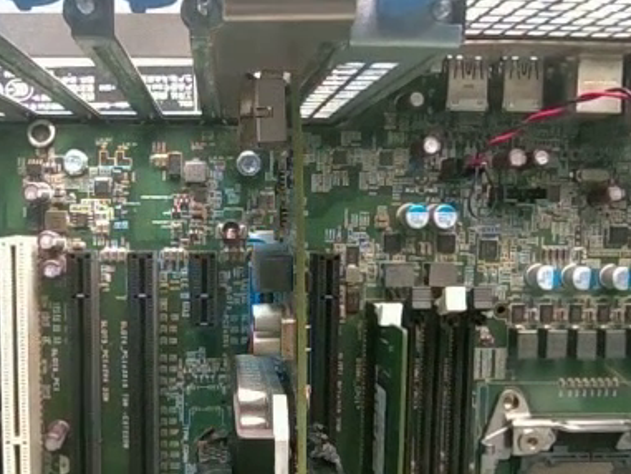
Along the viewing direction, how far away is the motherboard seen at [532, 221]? approximately 23.6cm
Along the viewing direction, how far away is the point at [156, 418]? approximately 21.9cm
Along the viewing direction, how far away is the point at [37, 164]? approximately 21.0cm
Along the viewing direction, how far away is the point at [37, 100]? approximately 18.2cm
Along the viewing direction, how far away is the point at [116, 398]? approximately 21.7cm
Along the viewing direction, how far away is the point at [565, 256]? approximately 23.9cm
